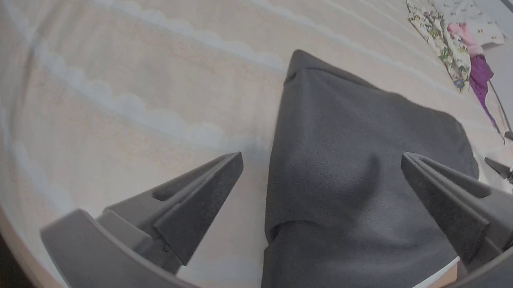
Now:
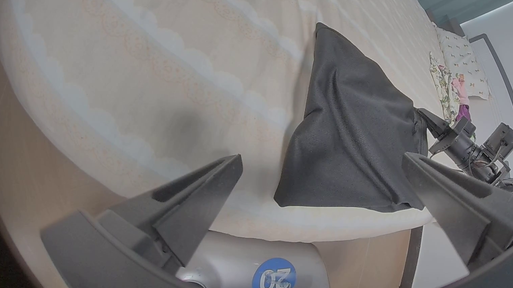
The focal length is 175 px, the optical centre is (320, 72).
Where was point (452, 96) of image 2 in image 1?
[454, 45]
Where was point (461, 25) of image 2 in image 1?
out of view
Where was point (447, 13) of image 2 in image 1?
out of view
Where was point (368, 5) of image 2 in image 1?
out of view
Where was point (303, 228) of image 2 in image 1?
out of view
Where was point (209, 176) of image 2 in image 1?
on the gripper
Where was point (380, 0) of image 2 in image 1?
out of view
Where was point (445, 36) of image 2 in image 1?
out of view
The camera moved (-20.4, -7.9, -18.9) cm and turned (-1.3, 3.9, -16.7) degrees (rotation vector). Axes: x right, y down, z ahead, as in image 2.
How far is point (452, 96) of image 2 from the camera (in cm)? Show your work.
In image 1: (454, 45)
Lens distortion: too large to triangulate
Estimated depth ≈ 66.6 cm
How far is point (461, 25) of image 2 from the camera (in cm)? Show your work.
In image 1: out of view, so can't triangulate
Estimated depth ≈ 159.1 cm
